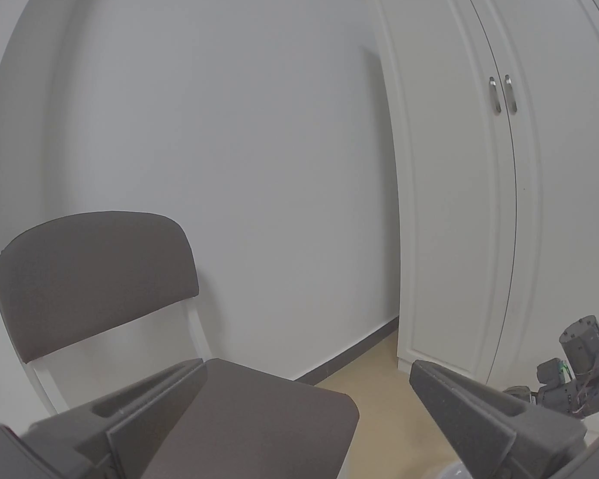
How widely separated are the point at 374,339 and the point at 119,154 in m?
1.313

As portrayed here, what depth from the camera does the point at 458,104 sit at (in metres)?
0.522

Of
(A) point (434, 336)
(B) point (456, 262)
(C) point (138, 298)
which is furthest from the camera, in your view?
(A) point (434, 336)

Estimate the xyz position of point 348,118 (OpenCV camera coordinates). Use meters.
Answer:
(0.207, -0.525, 0.894)

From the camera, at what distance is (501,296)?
1.649 feet

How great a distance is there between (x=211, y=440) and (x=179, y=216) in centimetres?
52.4

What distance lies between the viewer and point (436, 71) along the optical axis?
1.786 feet

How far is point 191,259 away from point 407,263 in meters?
0.720

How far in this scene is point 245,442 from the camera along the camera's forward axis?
0.248m

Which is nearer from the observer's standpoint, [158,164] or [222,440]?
[222,440]

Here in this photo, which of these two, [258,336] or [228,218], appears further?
[258,336]

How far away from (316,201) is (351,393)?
800 mm

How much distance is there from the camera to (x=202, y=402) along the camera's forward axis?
0.330m

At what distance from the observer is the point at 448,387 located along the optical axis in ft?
0.184

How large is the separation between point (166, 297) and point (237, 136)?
0.498m

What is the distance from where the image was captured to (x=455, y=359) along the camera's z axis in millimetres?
639

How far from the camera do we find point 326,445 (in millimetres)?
238

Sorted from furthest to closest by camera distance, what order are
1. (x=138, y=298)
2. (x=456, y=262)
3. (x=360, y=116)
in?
(x=360, y=116), (x=456, y=262), (x=138, y=298)

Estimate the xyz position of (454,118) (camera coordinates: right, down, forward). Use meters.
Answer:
(0.465, -0.376, 0.543)

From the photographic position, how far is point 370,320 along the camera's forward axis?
1.062m

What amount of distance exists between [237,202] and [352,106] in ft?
2.252

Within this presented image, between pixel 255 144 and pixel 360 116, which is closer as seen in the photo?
pixel 255 144

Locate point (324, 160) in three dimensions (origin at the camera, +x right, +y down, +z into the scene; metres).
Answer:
(0.094, -0.303, 0.835)
